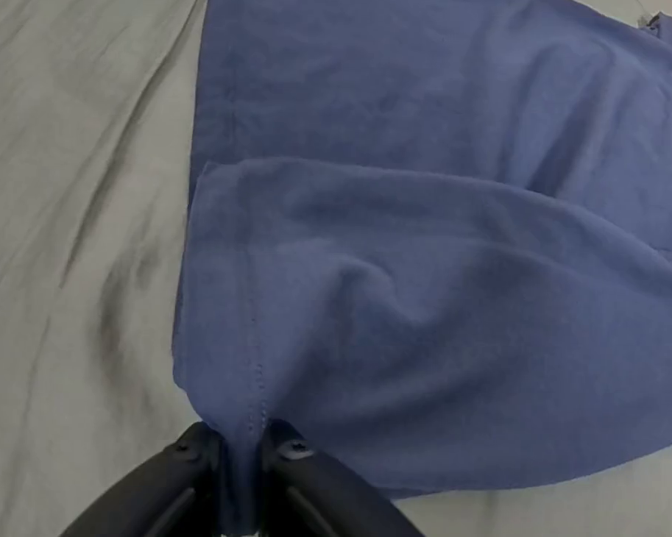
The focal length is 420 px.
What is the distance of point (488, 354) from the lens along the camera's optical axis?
15.5 centimetres

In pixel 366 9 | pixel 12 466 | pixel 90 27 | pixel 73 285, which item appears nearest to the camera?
pixel 12 466

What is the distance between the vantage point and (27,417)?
0.111 metres

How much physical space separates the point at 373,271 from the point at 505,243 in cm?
6.4

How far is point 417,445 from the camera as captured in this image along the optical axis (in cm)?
14.2

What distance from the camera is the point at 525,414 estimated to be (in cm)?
15.2

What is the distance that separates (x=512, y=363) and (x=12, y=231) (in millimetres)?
208

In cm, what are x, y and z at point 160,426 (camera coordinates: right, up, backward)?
(-5.6, -5.3, -12.3)

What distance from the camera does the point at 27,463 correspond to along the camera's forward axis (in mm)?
105

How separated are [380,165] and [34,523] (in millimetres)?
197

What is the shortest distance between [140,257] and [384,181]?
0.102 meters

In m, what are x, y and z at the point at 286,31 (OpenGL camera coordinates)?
(-0.022, 0.132, -0.209)

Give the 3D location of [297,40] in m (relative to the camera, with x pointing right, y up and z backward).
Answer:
(-0.016, 0.125, -0.208)

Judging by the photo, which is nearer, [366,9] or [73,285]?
[73,285]

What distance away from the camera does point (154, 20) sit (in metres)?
0.197

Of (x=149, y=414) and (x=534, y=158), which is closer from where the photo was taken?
(x=149, y=414)

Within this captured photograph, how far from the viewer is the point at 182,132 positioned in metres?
0.169

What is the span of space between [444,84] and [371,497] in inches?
8.22

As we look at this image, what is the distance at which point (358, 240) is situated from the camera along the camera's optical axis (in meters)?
0.161

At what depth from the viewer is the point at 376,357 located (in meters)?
0.144

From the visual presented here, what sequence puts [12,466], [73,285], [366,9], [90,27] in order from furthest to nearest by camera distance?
[366,9]
[90,27]
[73,285]
[12,466]

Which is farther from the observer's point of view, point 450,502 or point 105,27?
point 105,27

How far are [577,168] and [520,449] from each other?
0.493 ft
